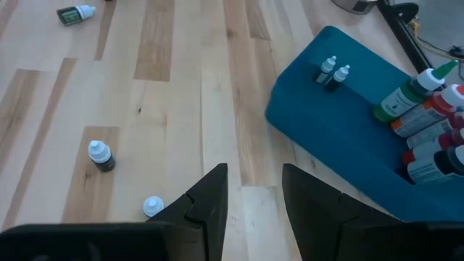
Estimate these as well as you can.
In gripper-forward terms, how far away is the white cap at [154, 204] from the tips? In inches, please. 2.7
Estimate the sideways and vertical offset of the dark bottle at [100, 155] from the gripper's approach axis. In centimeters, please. left 13.4, then down 4.2
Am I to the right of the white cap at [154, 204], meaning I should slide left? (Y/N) Y
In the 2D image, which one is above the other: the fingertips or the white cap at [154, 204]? the fingertips
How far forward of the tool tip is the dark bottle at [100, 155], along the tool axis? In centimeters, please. 10.2
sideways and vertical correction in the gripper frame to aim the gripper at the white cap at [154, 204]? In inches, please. left 3.0, then down 2.8
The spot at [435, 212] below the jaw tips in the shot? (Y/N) Y
